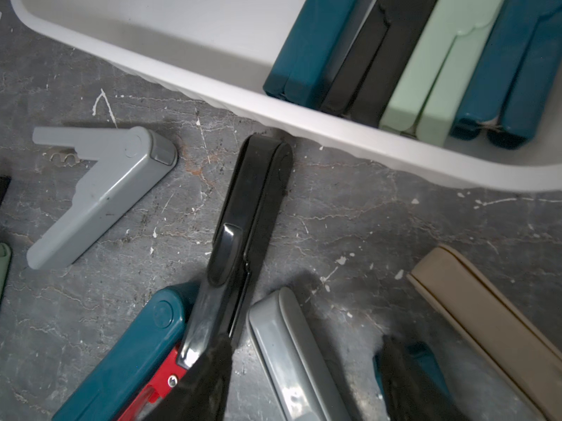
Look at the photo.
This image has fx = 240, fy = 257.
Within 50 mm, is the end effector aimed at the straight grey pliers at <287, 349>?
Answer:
yes
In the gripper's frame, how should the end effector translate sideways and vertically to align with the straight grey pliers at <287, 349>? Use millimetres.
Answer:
left by 13, down by 35
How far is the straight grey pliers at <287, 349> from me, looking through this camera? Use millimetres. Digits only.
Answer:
132
